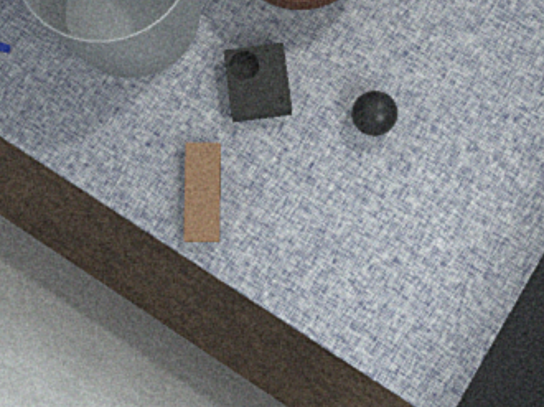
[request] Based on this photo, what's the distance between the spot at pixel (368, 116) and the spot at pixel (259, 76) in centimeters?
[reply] 18.1 cm
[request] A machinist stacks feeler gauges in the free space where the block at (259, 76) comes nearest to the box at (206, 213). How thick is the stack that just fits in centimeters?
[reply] 4.2 cm
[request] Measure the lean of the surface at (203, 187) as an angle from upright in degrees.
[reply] 90°
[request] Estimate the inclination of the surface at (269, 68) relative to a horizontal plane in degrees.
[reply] 0°
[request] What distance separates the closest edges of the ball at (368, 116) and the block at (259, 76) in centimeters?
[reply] 9.2 cm
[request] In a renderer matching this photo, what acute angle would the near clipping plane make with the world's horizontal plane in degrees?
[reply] 5°
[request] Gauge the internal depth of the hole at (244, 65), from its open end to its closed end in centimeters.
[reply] 2.7 cm
